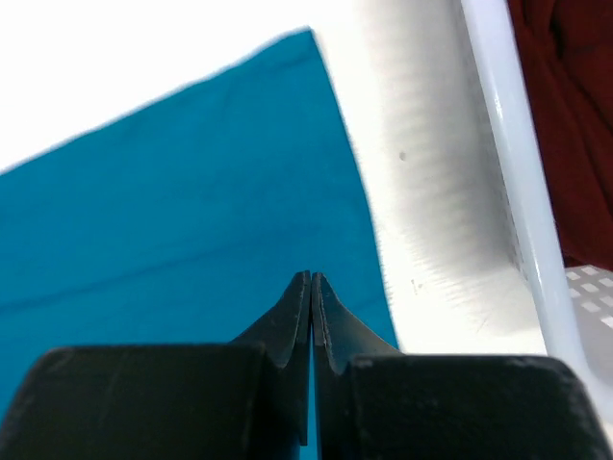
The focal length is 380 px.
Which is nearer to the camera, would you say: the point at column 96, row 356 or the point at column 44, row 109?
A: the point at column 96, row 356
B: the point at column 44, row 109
A

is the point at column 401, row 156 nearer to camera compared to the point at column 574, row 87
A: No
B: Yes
A

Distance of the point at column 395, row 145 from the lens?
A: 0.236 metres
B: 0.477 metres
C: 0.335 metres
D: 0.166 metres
A

